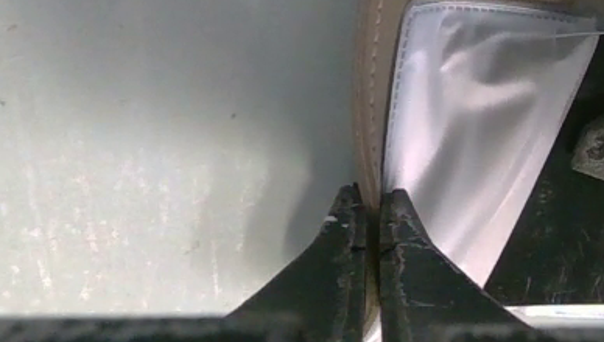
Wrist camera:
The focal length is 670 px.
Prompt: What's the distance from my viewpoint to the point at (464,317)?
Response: around 8.1 cm

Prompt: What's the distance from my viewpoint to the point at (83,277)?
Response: around 14.6 cm

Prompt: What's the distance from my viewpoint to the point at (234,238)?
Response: around 15.3 cm

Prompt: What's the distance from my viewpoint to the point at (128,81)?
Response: around 12.2 cm

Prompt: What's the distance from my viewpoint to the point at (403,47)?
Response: around 13.0 cm

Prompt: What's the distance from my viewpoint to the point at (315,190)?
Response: around 15.2 cm

